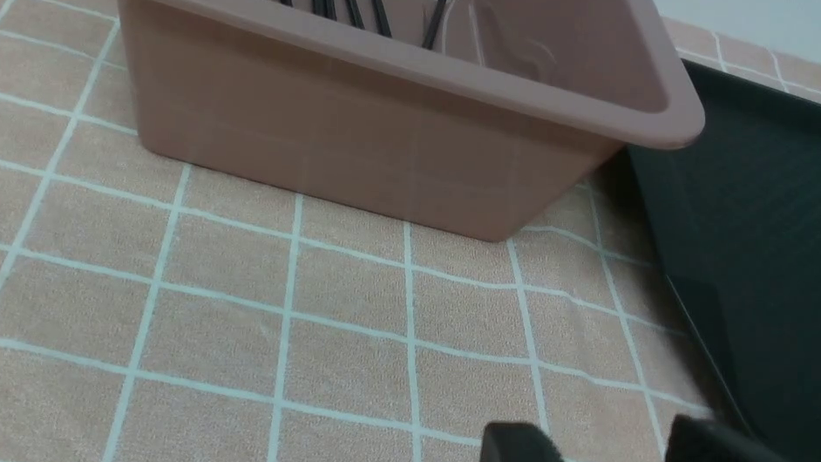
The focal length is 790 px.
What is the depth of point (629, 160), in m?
0.388
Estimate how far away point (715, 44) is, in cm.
51.9
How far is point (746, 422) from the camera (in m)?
0.279
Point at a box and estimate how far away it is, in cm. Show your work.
Position in the image: (349, 143)
Opposite edges: (134, 101), (699, 101)
Span in the image = 699 - 134 = 565 px
True span ≈ 19.8 cm
Distance = focal length * true span / span in the image = 790 * 19.8 / 565 = 27.7 cm
